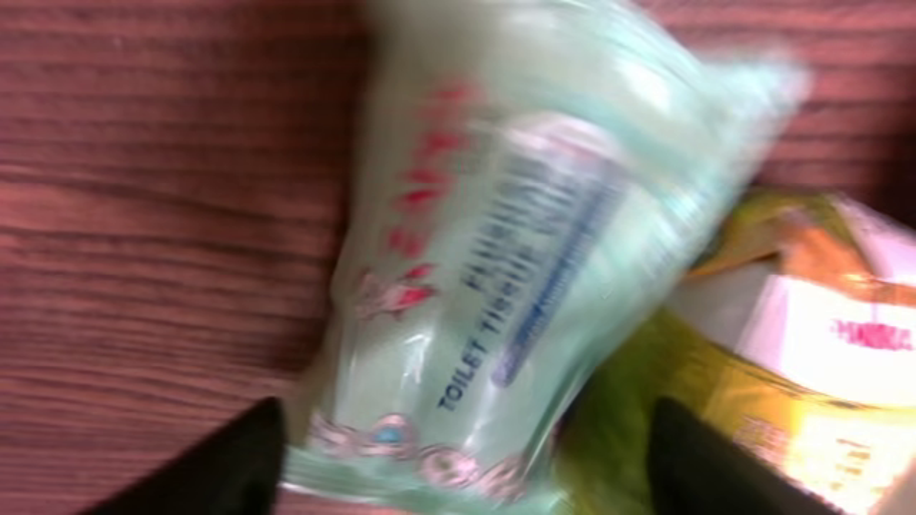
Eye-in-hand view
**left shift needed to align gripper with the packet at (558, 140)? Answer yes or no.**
no

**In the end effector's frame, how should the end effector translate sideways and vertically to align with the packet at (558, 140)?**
right 17 mm, up 56 mm

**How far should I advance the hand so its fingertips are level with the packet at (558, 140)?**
about 7 mm

